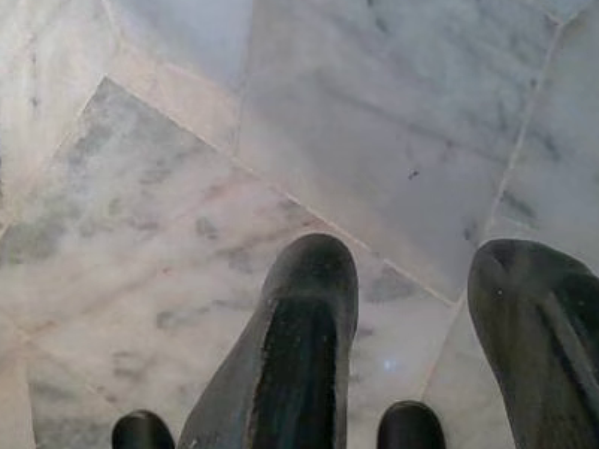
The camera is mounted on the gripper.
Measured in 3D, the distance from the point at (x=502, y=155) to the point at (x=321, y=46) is 24cm.
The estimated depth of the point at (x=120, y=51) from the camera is 75cm.
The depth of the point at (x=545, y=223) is 61cm.
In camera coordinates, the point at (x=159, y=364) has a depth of 70cm.
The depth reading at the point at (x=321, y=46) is 69cm.
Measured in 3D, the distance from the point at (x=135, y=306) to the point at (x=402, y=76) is 40cm.
